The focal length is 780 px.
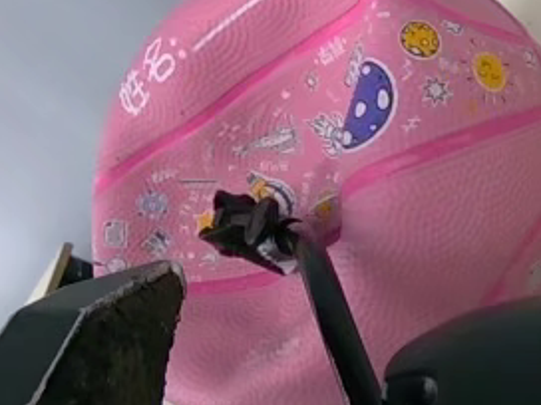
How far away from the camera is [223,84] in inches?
9.31

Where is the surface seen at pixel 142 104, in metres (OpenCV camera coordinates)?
(-0.039, -0.030, 0.251)

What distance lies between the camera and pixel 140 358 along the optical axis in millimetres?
84

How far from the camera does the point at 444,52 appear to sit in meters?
0.190

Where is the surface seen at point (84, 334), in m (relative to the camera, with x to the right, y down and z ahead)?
(-0.016, 0.012, 0.072)

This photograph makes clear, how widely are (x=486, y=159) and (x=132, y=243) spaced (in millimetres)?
121

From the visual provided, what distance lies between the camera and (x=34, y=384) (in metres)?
0.066

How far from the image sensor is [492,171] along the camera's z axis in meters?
0.188

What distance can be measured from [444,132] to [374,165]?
0.061 feet

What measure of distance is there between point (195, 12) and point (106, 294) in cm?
17.0

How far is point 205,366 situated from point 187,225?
0.043 m

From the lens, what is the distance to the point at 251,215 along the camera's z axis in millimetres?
193

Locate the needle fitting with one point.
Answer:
[243,229]

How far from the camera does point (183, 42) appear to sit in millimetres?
239

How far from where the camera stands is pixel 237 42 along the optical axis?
22.9 centimetres
